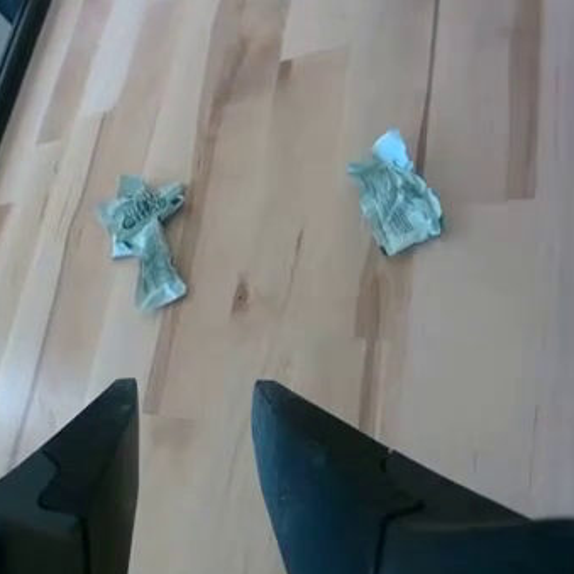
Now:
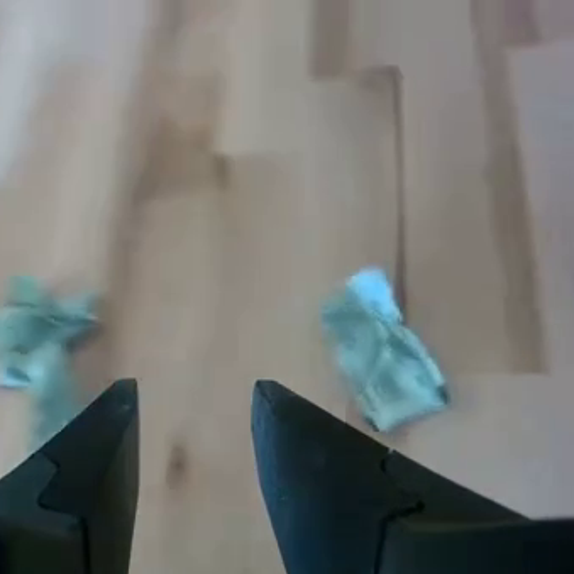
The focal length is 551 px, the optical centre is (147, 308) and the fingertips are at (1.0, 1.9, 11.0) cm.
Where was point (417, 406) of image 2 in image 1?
[420, 235]
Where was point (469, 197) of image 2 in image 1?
[489, 60]
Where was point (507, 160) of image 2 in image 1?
[530, 18]
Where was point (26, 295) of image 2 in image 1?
[133, 188]
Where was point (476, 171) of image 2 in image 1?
[499, 36]
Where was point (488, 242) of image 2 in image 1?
[499, 97]
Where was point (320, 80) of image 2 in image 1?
out of view
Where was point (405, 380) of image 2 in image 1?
[413, 215]
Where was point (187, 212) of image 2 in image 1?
[255, 109]
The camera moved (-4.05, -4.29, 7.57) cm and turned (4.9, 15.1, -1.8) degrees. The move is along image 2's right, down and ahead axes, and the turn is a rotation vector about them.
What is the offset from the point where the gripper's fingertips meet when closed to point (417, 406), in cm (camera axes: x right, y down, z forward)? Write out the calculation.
In image 1: (420, 235)
Lens distortion: small
With the camera's turn undone = (420, 235) rotated by (-4.9, -15.1, 1.8) degrees = (257, 293)
Parallax in x = 257 − 417 = -160 px
Pixels from centre = 257 − 147 = 110 px
Depth = (focal length × move right − pixels from centre × move ahead) / parallax = (551 × (-4.05) − 110 × 7.57) / (-160) = (-2231.55 − 832.7) / (-160) = -3064.25 / (-160) = 19.2 cm
Right of the camera = (x − centre x) × depth / focal length = (417 − 147) × 19.2 / 551 = 9.4 cm
Down from the camera = (y − centre y) × depth / focal length = (406 − 308) × 19.2 / 551 = 3.4 cm
From the fingertips = (right, down, depth) − fingertips = (9.4, 3.4, 19.2) − (1.0, 1.9, 11.0) = (8.4, 1.5, 8.2) cm
Between the fingers? no
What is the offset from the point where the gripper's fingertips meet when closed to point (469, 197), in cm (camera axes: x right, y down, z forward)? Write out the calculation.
In image 1: (489, 60)
Lens distortion: small
With the camera's turn undone = (489, 60) rotated by (-4.9, -15.1, 1.8) degrees = (311, 146)
Parallax in x = 311 − 469 = -158 px
Pixels from centre = 311 − 147 = 164 px
Depth = (focal length × move right − pixels from centre × move ahead) / parallax = (551 × (-4.05) − 164 × 7.57) / (-158) = (-2231.55 − 1241.48) / (-158) = -3473.03 / (-158) = 22.0 cm
Right of the camera ≈ 13.0 cm
Down from the camera ≈ -4.5 cm
From the fingertips = (right, down, depth) − fingertips = (13.0, -4.5, 22.0) − (1.0, 1.9, 11.0) = (12.0, -6.4, 11.0) cm
Between the fingers? no
